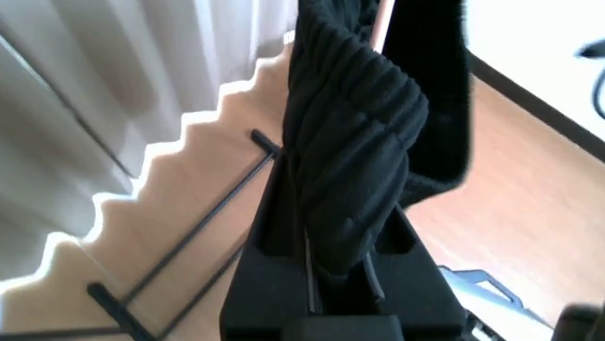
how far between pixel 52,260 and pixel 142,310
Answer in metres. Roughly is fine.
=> Close to 0.35 m.
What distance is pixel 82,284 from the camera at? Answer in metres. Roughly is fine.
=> Looks like 1.14 m.
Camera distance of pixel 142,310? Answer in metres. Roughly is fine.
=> Somewhere near 1.14 m.
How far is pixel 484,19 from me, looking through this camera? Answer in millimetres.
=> The camera is 1476 mm from pixel 484,19.
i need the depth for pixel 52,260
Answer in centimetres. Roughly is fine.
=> Approximately 116 cm.
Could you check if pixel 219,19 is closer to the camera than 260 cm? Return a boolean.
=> True
